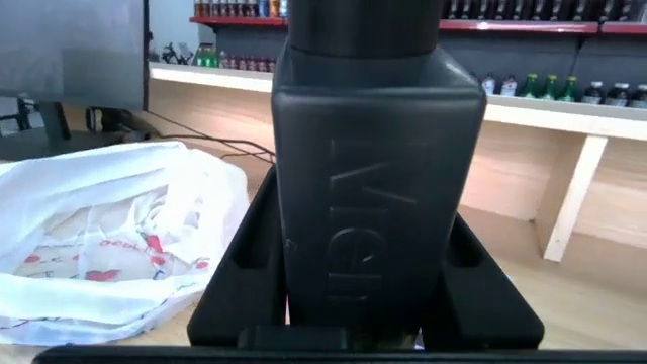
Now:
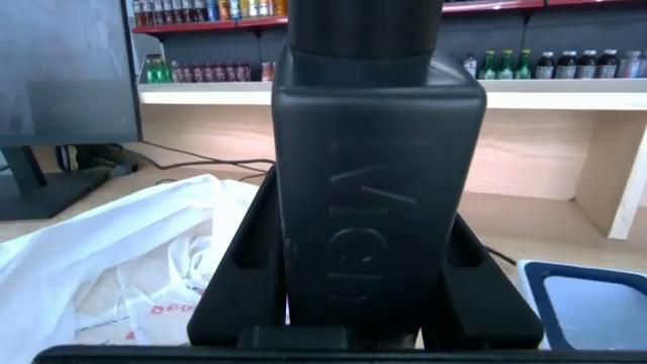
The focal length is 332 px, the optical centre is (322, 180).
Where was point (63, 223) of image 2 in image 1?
[49, 159]
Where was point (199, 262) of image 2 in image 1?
[156, 214]
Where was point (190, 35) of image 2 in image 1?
[240, 29]
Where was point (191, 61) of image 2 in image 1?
[238, 53]
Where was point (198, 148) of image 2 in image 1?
[202, 125]
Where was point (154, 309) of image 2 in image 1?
[102, 242]
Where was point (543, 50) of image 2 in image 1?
[592, 79]
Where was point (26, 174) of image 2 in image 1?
[55, 127]
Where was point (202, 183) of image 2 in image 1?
[173, 148]
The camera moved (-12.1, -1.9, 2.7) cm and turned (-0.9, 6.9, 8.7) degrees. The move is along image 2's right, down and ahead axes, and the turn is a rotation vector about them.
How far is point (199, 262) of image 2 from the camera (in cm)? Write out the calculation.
Match in image 1: (156, 214)
Lens distortion: small
Without the rotation = (156, 214) rotated by (0.9, -6.9, -8.7) degrees = (111, 241)
Disparity in x = 111 - 199 = -88 px
Pixels from centre = 111 - 322 = -211 px
Depth = (focal length · move right - pixels from centre · move ahead) / disparity = (332 · (-12.1) - (-211) · 2.7) / (-88) = (-4017.2 - (-569.7)) / (-88) = -3447.5 / (-88) = 39.2 cm
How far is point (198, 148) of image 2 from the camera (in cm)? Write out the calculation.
Match in image 1: (202, 125)
Lens distortion: small
Without the rotation = (202, 125) rotated by (0.9, -6.9, -8.7) degrees = (146, 140)
Disparity in x = 146 - 198 = -52 px
Pixels from centre = 146 - 322 = -176 px
Depth = (focal length · move right - pixels from centre · move ahead) / disparity = (332 · (-12.1) - (-176) · 2.7) / (-52) = (-4017.2 - (-475.2)) / (-52) = -3542 / (-52) = 68.1 cm
